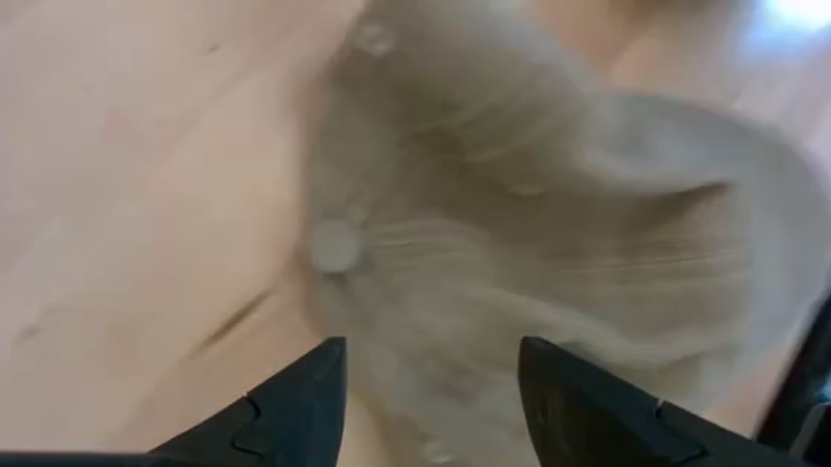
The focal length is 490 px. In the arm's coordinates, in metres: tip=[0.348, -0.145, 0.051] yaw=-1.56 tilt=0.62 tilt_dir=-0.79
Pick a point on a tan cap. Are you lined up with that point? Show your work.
Tan cap: at (520, 256)
Where the gripper would land if lowered vertically: (329, 343)
Gap right in the image ≈ 0.066 m
Gap up in the image ≈ 0.029 m
Image right, in the arm's axes = (cos(yaw), sin(yaw)) = (cos(-1.56), sin(-1.56)) = (0.011, -1.000)
Image up, in the arm's axes = (-sin(yaw), cos(yaw)) = (1.000, 0.011)
Move = gap right × image right + gap up × image up = 0.066 × (0.011, -1.000) + 0.029 × (1.000, 0.011) = (0.030, -0.066) m
Target = tip + move = (0.348, -0.145) + (0.030, -0.066) = (0.378, -0.211) m
Length of the move = √(0.030² + (-0.066)²) = 0.072 m
Lined up (within 0.02 m)? 0.072 ≥ 0.02, so no
